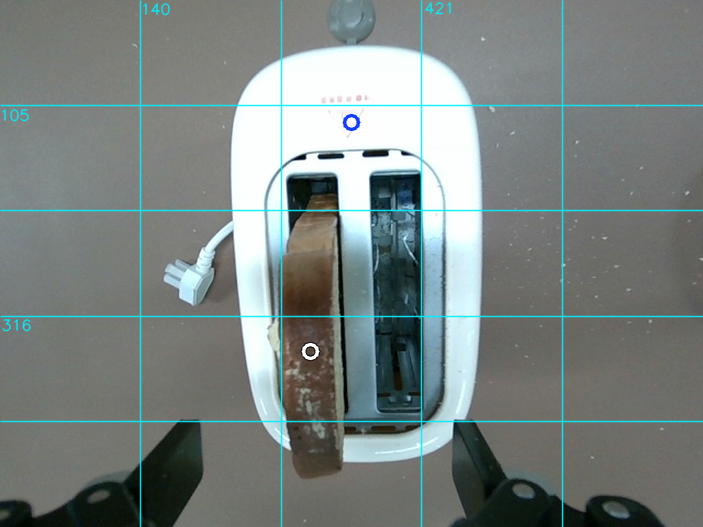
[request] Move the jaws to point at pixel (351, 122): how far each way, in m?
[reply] Right 0.009 m, then up 0.128 m
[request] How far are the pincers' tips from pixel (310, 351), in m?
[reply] 0.038 m
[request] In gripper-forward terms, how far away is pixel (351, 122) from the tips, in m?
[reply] 0.051 m
